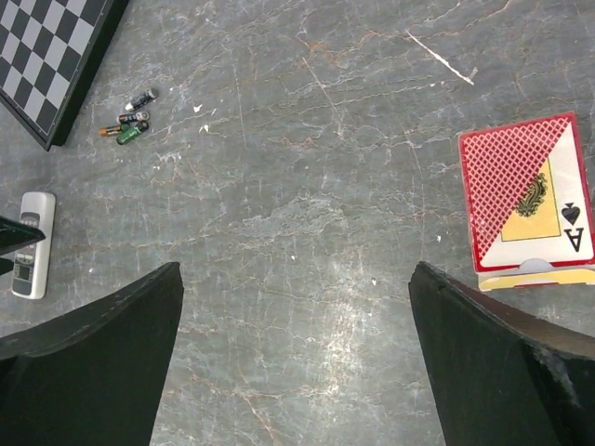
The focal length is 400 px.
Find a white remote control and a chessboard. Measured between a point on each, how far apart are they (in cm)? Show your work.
White remote control: pixel (37, 206), depth ≈ 49.8 cm
Chessboard: pixel (34, 45), depth ≈ 52.0 cm
Offset across the image ≈ 21.2 cm
Depth offset = 52.0 - 49.8 = 2.2 cm
Total distance = √(offset across the image² + depth offset²) = √(21.2² + 2.2²) = 21.3 cm
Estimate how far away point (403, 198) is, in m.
0.296
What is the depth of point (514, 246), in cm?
24.0
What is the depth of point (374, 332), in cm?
29.9
